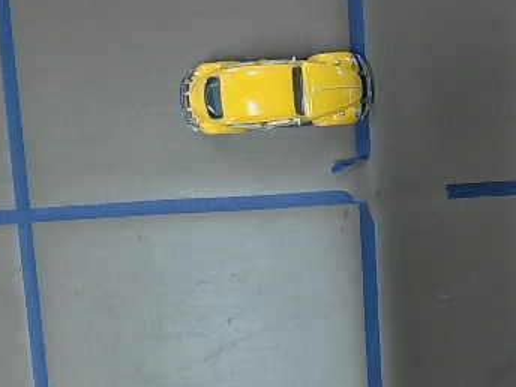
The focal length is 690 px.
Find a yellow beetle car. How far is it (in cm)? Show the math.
Location: (324, 89)
Edge pixels: (180, 101), (372, 85)
Span in pixels = √((372 − 180)² + (101 − 85)²) = 193 px
Real span ≈ 12.9 cm
Depth = focal length × real span ÷ span in pixels = 690 × 12.9 ÷ 193 = 46.1 cm
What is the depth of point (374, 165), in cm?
48.6
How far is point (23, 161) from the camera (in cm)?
49.0
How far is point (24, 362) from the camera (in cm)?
50.5
